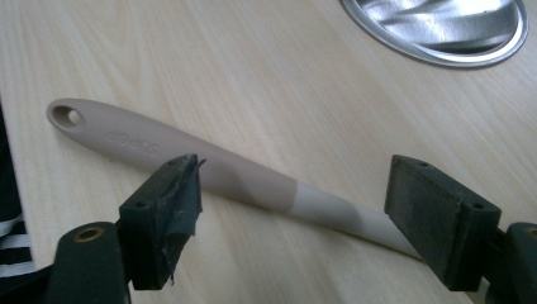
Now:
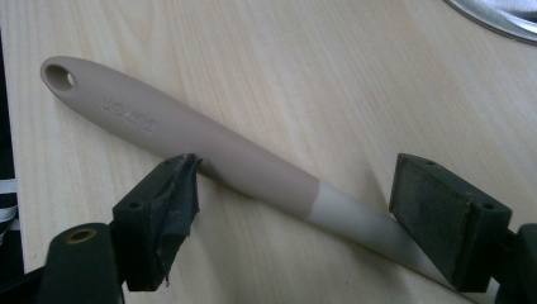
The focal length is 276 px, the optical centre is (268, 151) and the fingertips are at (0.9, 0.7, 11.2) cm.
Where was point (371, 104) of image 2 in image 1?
[329, 119]
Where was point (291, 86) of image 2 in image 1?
[264, 110]
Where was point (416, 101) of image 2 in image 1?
[362, 114]
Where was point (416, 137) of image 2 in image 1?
[367, 142]
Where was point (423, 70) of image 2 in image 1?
[365, 90]
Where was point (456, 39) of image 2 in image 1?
[386, 66]
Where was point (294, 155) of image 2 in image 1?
[273, 164]
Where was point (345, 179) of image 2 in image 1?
[316, 179]
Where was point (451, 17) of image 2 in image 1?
[380, 49]
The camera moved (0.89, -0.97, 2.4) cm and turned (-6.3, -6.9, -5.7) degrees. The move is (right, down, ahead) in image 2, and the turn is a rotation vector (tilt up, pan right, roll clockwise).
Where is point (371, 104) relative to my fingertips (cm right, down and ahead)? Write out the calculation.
Same point in image 1: (329, 119)
Lens distortion: small
With the camera's turn undone = (329, 119) rotated by (6.3, 6.9, 5.7) degrees = (371, 94)
Disparity in y = 94 - 104 = -10 px
Pixels from centre = 94 - 151 = -57 px
Depth = (focal length · move down - pixels from centre · move ahead) / disparity = (276 · (-0.97) - (-57) · 2.4) / (-10) = (-267.72 - (-136.8)) / (-10) = -130.92 / (-10) = 13.1 cm
Right of the camera = (x - centre x) · depth / focal length = (371 - 268) · 13.1 / 276 = 4.9 cm
Down from the camera = (y - centre y) · depth / focal length = (104 - 151) · 13.1 / 276 = -2.2 cm
Offset = (right, down, depth) - fingertips = (4.9, -2.2, 13.1) - (0.9, 0.7, 11.2) = (4.0, -2.9, 1.9) cm
Between the fingers? no
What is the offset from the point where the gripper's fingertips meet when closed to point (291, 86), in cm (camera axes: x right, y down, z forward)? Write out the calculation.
Same point in image 1: (264, 110)
Lens distortion: small
With the camera's turn undone = (264, 110) rotated by (6.3, 6.9, 5.7) degrees = (303, 79)
Disparity in x = 303 - 291 = 12 px
Pixels from centre = 303 - 268 = 35 px
Depth = (focal length · move right - pixels from centre · move ahead) / disparity = (276 · 0.89 - 35 · 2.4) / 12 = (245.64 - 84) / 12 = 161.64 / 12 = 13.5 cm
Right of the camera = (x - centre x) · depth / focal length = (291 - 268) · 13.5 / 276 = 1.1 cm
Down from the camera = (y - centre y) · depth / focal length = (86 - 151) · 13.5 / 276 = -3.2 cm
Offset = (right, down, depth) - fingertips = (1.1, -3.2, 13.5) - (0.9, 0.7, 11.2) = (0.2, -3.9, 2.3) cm
Between the fingers? no
